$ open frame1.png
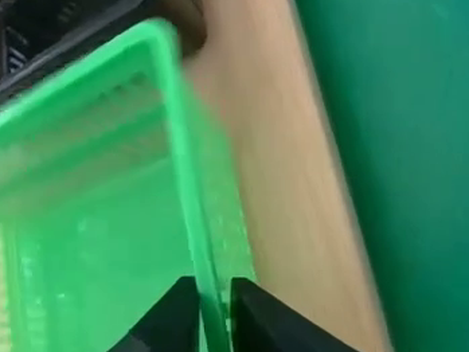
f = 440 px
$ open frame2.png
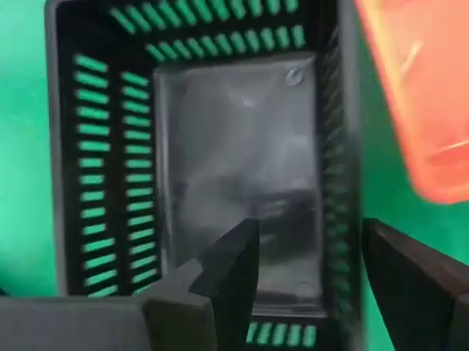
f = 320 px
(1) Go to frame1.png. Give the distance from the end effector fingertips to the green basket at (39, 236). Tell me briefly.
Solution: 12.5 cm from the fingertips.
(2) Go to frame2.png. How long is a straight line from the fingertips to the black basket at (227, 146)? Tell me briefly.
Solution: Roughly 7.4 cm.
